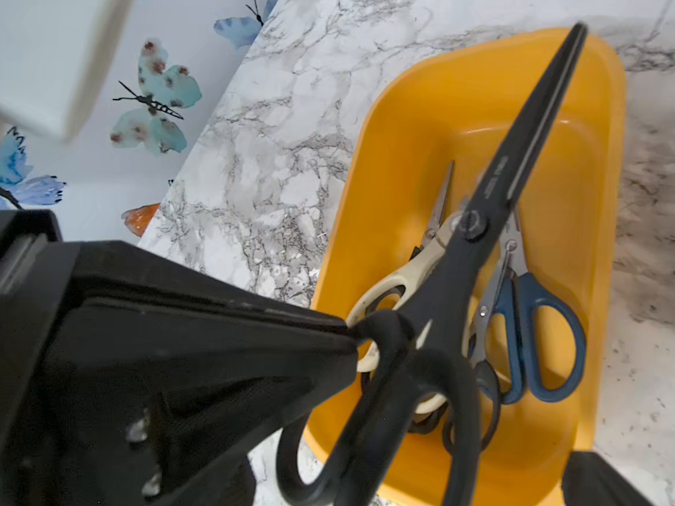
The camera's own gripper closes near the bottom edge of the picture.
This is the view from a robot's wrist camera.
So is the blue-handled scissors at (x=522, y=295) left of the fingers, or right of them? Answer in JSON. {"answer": "right"}
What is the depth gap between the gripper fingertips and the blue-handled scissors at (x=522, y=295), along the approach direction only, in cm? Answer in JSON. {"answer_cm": 14.0}
